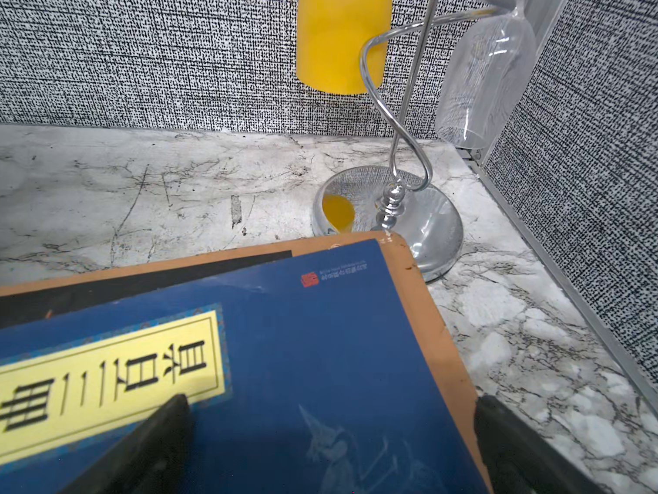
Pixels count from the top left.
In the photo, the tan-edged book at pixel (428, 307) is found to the right of the gripper.
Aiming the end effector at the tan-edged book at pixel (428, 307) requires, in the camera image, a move up.
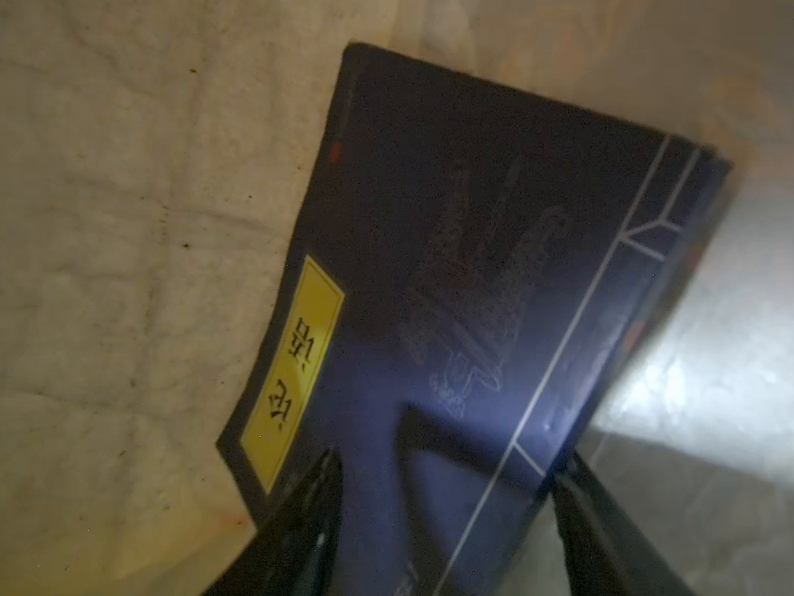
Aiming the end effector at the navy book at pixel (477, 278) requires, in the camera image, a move up.
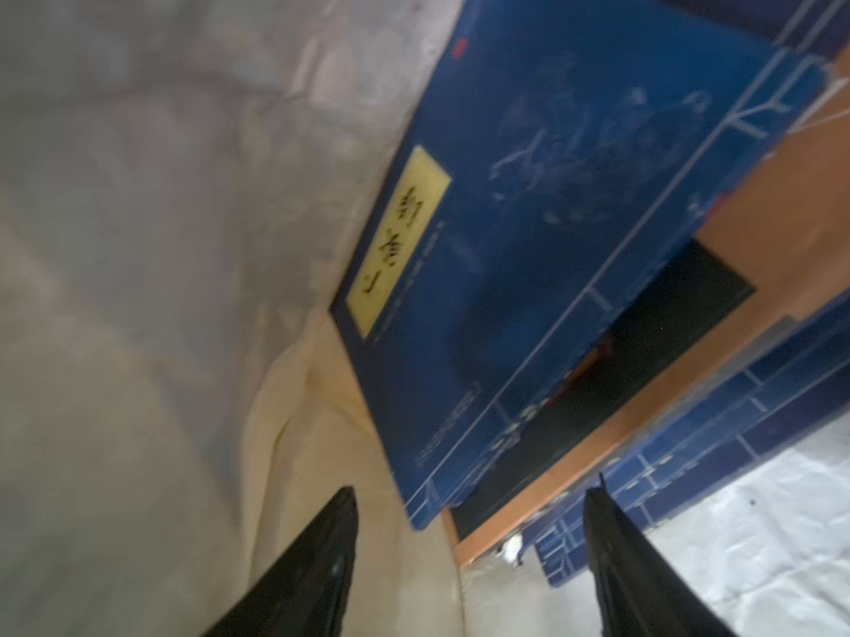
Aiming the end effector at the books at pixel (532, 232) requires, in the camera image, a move up.
